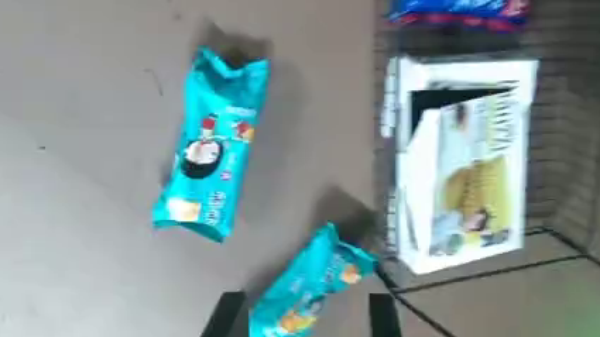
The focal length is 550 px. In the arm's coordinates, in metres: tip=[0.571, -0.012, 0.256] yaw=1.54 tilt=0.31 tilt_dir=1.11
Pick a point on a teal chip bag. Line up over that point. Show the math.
Teal chip bag: pixel (223, 96)
Spot straight below the gripper: (233, 130)
Offset right in the picture ≈ -0.006 m
Offset up in the picture ≈ 0.023 m
Picture right, in the arm's axes = (cos(yaw), sin(yaw)) = (cos(1.54), sin(1.54)) = (0.031, 1.000)
Picture up, in the arm's axes = (-sin(yaw), cos(yaw)) = (-1.000, 0.031)
Move = offset right · picture right + offset up · picture up = -0.006 · (0.031, 1.000) + 0.023 · (-1.000, 0.031) = (-0.023, -0.005) m
New position = tip + move = (0.571, -0.012) + (-0.023, -0.005) = (0.548, -0.017) m
Distance to move = √((-0.023)² + (-0.005)²) = 0.024 m
Lined up to begin with (within 0.02 m)? 0.024 ≥ 0.02, so no
